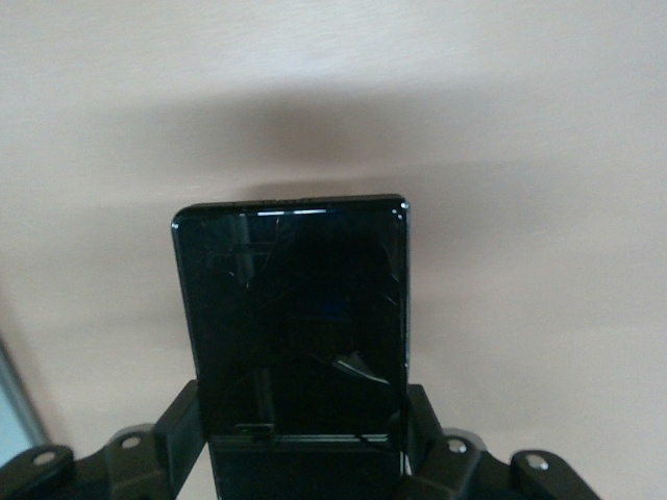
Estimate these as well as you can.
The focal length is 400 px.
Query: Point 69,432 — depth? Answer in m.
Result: 0.235 m.
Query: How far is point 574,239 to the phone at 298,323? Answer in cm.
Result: 14.4 cm.
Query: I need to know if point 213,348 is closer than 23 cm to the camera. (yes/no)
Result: Yes.
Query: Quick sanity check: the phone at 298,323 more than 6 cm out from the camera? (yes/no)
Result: Yes.
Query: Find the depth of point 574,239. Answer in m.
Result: 0.191 m.
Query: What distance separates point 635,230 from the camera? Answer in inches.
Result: 7.5 in.
